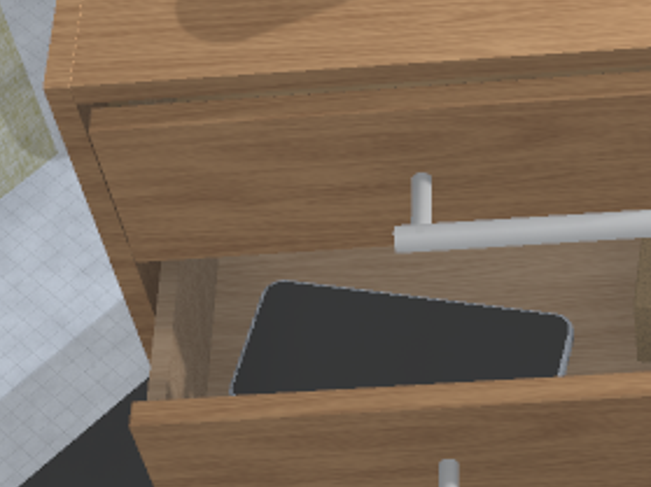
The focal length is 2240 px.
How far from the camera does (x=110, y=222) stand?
3.094 ft

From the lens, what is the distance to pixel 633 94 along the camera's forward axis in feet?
2.78

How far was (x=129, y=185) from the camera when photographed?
0.91m

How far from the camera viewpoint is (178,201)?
912 mm

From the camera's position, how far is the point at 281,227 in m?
0.92
